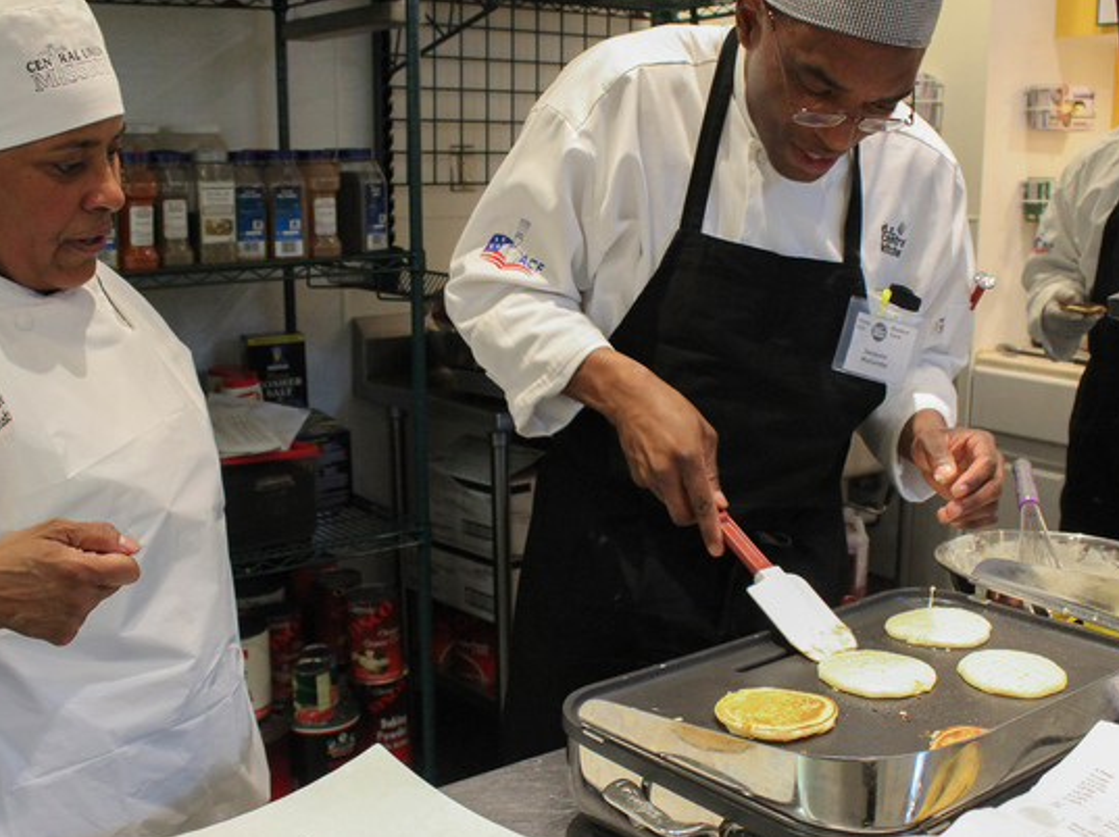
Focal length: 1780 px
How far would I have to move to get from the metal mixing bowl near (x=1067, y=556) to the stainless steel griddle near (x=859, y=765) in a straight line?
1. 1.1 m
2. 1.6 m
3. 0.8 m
3.
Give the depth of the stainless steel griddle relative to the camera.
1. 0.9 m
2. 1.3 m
2.
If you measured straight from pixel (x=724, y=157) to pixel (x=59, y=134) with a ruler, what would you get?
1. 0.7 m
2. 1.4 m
1.
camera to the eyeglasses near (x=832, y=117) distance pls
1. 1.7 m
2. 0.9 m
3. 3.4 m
1.
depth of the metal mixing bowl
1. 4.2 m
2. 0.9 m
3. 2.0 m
3.
